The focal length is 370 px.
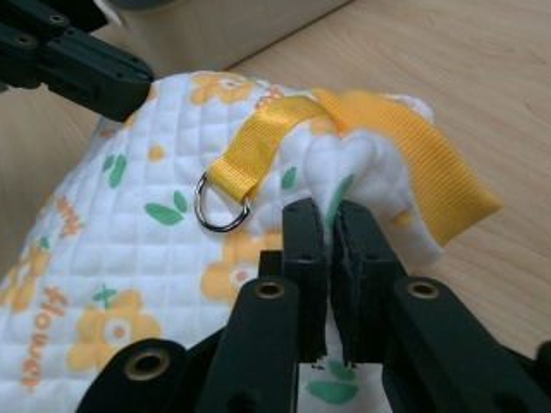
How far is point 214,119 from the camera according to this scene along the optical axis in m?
0.128

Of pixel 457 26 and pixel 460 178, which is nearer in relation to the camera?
pixel 460 178

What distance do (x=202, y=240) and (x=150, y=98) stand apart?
0.258 feet

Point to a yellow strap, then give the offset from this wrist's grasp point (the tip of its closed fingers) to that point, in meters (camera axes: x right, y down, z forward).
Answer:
[259,147], offset (-0.018, -0.025, -0.009)

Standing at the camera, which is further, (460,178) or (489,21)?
(489,21)

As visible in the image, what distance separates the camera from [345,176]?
0.089m

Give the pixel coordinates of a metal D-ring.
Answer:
[219, 205]

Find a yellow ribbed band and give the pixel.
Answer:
[407, 155]

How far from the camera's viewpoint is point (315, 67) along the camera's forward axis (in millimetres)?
315

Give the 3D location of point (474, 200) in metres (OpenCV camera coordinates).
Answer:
(0.068, -0.002, 0.125)

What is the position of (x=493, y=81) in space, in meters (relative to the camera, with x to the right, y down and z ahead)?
(0.157, -0.090, 0.261)

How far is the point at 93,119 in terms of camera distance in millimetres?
333

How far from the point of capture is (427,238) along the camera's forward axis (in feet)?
0.403

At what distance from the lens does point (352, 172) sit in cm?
8.9

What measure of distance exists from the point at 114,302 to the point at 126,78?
94 millimetres

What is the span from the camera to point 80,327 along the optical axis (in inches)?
4.14

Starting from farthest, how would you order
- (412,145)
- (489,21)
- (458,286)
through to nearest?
(489,21) > (458,286) > (412,145)

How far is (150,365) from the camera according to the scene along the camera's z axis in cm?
5.5

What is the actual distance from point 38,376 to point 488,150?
244mm

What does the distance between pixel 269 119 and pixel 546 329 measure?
0.508ft
